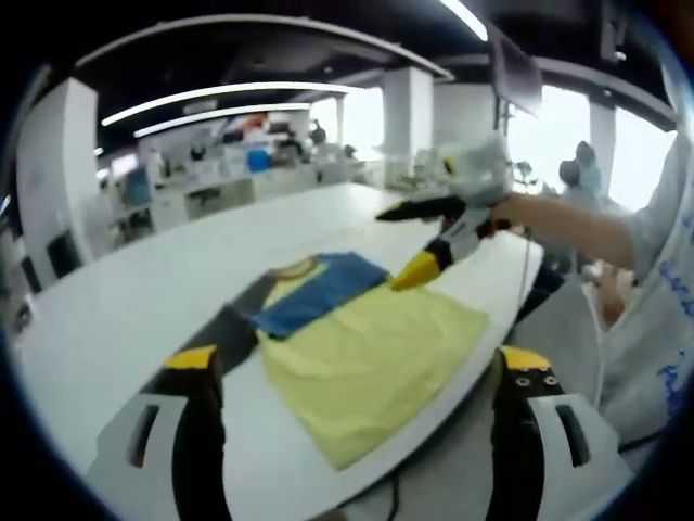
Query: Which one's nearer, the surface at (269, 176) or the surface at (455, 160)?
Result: The surface at (455, 160).
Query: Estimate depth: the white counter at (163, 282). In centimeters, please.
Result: Depth: 48.1 cm.
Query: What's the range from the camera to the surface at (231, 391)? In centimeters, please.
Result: 26.1 cm, roughly.
